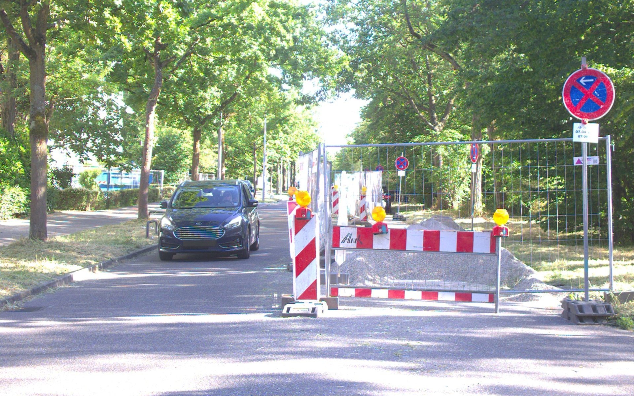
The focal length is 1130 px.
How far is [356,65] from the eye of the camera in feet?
159

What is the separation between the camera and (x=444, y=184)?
172ft

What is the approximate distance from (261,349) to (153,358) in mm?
1062

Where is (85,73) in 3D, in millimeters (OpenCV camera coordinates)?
(-8162, -4254, 40308)

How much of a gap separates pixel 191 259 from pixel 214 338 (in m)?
12.0

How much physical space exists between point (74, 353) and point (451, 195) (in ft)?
142

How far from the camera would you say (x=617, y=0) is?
62.4ft

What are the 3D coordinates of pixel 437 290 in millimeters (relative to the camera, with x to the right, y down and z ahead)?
(1797, 1413, 16575)

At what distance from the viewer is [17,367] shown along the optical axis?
9.67m

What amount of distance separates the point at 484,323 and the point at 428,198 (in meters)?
50.0

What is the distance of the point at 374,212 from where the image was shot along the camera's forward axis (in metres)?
42.4

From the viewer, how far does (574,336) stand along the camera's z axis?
11867mm

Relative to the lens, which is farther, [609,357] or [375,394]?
[609,357]

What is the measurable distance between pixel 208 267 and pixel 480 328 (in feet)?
31.9

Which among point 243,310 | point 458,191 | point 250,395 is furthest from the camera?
point 458,191

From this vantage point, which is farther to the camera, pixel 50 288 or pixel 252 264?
pixel 252 264

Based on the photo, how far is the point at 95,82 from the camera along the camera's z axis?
1605 inches

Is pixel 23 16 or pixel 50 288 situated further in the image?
pixel 23 16

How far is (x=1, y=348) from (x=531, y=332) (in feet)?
17.9

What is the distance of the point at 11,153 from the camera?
3767 cm

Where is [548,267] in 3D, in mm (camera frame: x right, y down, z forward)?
(3888, 1219, 18838)

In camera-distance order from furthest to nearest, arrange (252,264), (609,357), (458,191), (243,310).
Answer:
(458,191)
(252,264)
(243,310)
(609,357)

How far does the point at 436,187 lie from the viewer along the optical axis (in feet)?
202
